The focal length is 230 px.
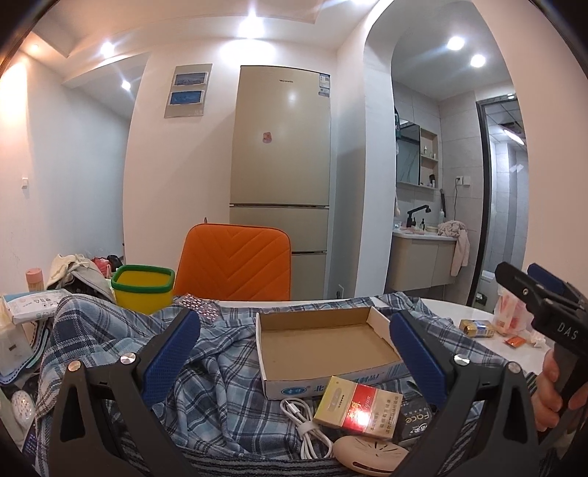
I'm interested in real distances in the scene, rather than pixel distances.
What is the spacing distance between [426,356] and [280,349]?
329 mm

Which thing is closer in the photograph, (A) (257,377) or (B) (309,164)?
(A) (257,377)

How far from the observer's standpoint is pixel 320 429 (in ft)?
0.600

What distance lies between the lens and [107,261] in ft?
6.799

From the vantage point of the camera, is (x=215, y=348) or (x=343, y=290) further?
(x=343, y=290)

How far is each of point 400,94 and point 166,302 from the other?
245.0 cm

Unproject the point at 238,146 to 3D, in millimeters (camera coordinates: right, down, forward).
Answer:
(-275, -501, 1049)

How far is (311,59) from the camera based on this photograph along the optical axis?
1.472 metres

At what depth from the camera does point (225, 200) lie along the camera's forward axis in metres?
1.561

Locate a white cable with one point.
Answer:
(301, 418)

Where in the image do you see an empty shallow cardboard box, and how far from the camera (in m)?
[323,345], 0.376 m

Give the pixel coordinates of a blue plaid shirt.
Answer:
(221, 371)

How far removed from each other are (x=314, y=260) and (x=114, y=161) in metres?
3.239

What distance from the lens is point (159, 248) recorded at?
1518 mm

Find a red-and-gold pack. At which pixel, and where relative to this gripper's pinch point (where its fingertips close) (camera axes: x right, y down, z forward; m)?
(358, 407), offset (0.071, 0.141, 0.058)

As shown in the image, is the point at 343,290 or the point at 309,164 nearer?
the point at 309,164

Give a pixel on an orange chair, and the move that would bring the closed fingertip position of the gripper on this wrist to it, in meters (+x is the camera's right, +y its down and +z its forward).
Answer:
[235,268], offset (-0.163, 0.032, 0.501)

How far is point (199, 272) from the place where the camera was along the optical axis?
0.644 meters

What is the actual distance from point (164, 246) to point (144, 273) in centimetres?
126.3

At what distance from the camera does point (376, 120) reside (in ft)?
4.071

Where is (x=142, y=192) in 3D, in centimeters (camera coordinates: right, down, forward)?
(-114.1, -40.3, 141.1)

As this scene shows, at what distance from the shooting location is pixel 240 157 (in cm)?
106.3
